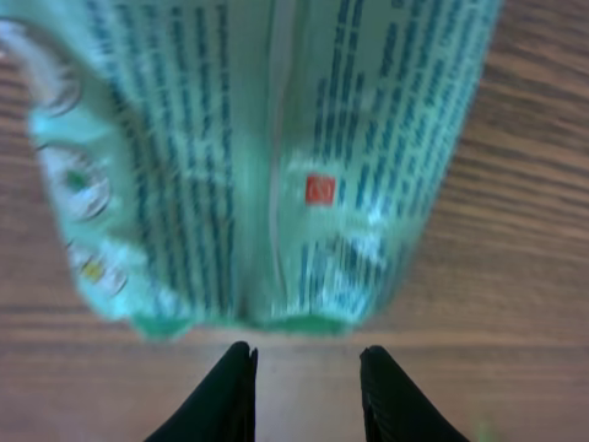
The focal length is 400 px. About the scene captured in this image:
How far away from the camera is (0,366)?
0.510ft

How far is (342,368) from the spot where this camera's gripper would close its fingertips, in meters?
0.07

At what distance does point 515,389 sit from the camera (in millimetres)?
165

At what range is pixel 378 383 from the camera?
7.3 centimetres

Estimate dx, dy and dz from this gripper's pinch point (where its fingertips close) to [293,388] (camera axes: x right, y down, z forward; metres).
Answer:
(-0.006, 0.035, 0.070)

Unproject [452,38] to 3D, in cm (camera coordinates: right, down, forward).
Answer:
(3.0, -3.4, 7.3)

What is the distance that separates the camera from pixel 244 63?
7.5cm

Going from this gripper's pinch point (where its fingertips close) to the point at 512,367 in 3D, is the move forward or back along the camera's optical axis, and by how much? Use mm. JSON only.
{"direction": "forward", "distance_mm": 59}

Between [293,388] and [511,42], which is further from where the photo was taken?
[293,388]

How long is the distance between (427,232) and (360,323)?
0.146 feet

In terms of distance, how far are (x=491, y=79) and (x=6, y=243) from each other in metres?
0.13

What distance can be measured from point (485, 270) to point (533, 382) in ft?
0.27

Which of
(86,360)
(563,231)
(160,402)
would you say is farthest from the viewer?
(160,402)

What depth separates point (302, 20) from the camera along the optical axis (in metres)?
0.07

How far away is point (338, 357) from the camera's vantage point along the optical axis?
0.487 ft

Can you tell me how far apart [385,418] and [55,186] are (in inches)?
3.47

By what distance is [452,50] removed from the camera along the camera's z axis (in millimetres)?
74

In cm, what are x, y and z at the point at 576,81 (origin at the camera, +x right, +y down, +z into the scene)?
(5.8, -2.9, 7.7)

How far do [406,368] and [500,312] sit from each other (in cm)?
4.5

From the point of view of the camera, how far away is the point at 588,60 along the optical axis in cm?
7.4

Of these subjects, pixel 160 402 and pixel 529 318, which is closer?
pixel 529 318

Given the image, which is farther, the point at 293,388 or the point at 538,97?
the point at 293,388

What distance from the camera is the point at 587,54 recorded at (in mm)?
74

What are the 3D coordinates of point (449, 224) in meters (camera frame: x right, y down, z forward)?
(0.041, 0.001, 0.104)

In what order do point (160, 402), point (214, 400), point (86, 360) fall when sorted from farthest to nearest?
point (160, 402), point (86, 360), point (214, 400)

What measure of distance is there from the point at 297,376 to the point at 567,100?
13.0cm

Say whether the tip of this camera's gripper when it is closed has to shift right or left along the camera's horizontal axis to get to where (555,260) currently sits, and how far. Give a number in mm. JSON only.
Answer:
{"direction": "right", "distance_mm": 71}
